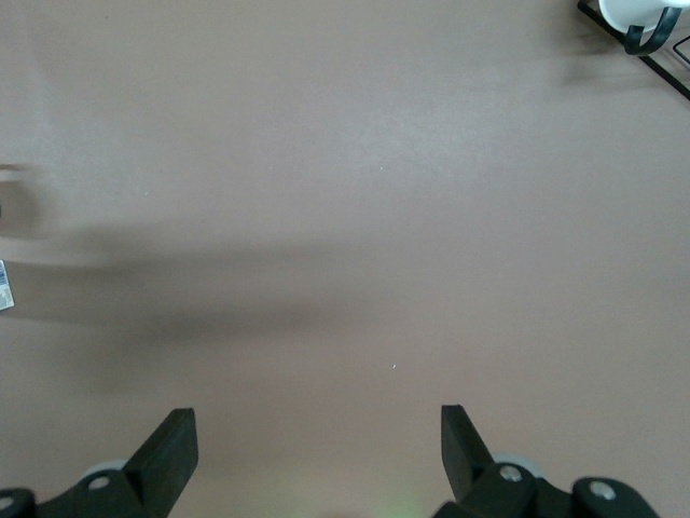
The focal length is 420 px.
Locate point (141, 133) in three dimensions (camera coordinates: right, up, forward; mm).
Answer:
(-288, 178, 579)

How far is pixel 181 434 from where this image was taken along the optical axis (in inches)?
5.37

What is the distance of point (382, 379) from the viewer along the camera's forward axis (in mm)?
640

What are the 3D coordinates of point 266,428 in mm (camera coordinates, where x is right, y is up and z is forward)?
(-129, -268, 661)

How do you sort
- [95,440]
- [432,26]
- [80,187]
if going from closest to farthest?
1. [432,26]
2. [80,187]
3. [95,440]

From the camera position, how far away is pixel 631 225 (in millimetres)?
586

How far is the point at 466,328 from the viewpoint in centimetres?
62.1

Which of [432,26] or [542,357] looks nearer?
[432,26]

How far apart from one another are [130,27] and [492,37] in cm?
48.0

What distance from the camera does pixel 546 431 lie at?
25.56 inches

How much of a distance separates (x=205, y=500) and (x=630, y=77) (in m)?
0.898

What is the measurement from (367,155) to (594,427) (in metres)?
0.546

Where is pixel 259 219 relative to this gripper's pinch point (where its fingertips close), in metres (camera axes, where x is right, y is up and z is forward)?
(-0.116, 0.119, 0.435)

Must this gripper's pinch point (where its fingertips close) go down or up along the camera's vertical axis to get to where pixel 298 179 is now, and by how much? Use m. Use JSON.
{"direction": "up", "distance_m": 0.173}

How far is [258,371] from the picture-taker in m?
0.643

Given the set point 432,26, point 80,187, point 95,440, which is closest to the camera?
point 432,26

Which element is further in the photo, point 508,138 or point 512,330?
point 512,330

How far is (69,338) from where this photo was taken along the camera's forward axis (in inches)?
25.21

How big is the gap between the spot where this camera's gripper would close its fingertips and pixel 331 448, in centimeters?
55.6

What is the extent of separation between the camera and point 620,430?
64.5 centimetres

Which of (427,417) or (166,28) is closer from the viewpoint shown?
(166,28)

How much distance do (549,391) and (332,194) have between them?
44.4cm

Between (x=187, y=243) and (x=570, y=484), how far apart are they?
71.1cm

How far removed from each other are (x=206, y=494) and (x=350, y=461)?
0.249 meters

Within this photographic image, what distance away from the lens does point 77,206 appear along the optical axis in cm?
60.1

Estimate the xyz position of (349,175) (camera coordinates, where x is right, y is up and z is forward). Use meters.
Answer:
(0.003, 0.119, 0.583)

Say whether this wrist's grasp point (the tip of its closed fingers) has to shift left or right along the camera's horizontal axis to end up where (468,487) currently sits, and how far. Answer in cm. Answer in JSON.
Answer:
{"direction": "right", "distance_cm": 4.4}
